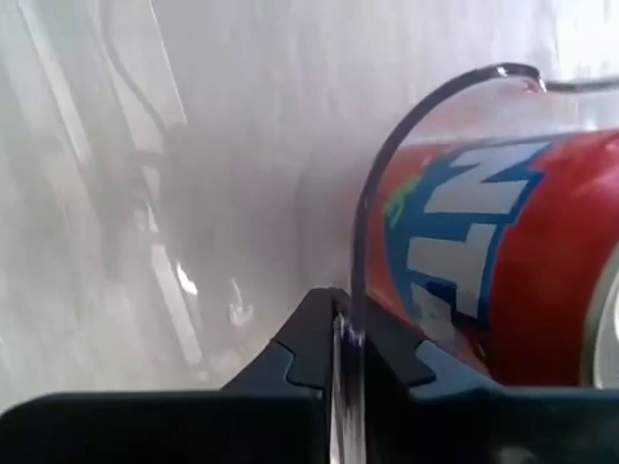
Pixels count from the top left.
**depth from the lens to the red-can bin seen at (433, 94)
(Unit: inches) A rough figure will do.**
7 inches.

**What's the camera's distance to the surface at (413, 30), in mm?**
178 millimetres.

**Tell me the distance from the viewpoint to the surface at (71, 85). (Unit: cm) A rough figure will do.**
15 centimetres.

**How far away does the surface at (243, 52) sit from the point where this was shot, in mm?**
163 millimetres.

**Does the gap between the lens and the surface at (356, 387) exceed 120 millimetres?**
No.

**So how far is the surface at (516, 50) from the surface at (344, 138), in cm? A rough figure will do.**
9 centimetres.

